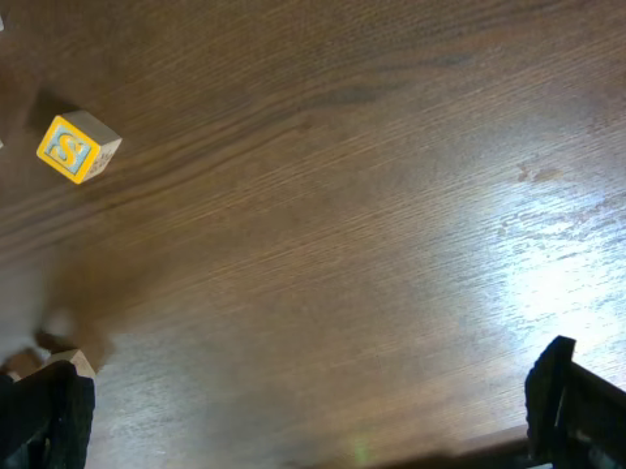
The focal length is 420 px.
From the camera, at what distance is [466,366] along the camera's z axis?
0.338 m

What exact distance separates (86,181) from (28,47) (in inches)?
3.49

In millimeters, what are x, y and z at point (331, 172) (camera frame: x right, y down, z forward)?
(12, -41, 280)

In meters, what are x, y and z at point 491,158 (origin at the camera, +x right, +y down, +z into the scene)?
(0.113, -0.049, 0.276)

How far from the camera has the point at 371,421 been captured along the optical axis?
1.179 feet

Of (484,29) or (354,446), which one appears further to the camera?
(354,446)

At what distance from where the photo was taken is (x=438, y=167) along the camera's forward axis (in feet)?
0.914

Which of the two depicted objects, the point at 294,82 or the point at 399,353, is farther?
the point at 399,353

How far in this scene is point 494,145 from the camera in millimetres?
273

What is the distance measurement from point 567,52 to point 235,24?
7.69 inches

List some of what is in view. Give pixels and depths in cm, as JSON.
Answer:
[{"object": "yellow block", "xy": [77, 146], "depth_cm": 24.2}]

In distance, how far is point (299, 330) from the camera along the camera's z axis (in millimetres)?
326

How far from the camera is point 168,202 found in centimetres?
28.7

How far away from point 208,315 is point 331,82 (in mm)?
191

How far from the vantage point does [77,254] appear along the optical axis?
30.3cm

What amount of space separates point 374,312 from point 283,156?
0.134 meters

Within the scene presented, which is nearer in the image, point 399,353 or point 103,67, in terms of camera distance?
point 103,67

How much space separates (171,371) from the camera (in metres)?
0.342
